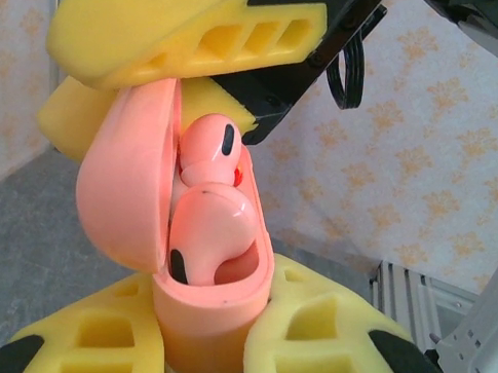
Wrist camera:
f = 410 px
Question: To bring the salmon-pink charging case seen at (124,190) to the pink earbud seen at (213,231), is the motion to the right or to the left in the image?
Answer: right

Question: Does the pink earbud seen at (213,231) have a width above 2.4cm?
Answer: Nope

